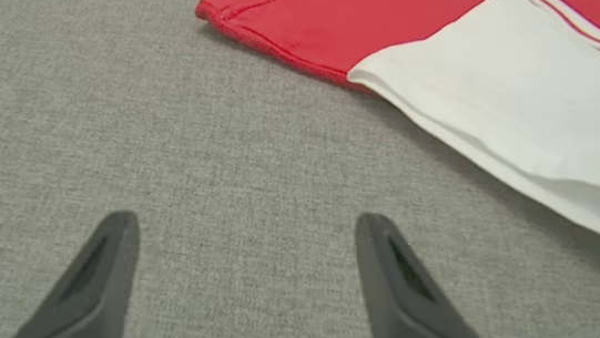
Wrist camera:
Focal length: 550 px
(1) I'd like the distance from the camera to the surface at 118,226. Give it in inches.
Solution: Close to 4 inches.
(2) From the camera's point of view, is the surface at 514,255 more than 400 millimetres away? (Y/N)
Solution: N
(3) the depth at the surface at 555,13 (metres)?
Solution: 0.27 metres from the camera.
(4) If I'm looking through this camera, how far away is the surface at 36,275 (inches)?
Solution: Estimated at 6 inches.
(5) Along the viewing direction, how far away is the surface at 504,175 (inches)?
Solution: 7 inches or so.
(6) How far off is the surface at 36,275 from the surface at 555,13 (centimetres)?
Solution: approx 25 centimetres
